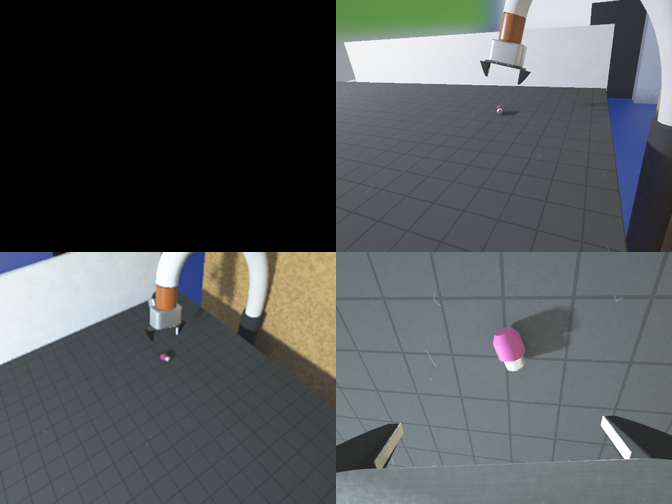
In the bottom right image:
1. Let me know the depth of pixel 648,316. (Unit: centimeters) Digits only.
16.4
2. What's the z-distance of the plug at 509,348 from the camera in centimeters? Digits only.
17.3
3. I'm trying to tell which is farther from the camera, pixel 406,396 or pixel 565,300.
pixel 406,396
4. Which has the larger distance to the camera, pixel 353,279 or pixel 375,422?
pixel 375,422
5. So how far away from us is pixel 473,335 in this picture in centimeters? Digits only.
19.9
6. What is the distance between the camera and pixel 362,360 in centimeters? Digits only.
24.2
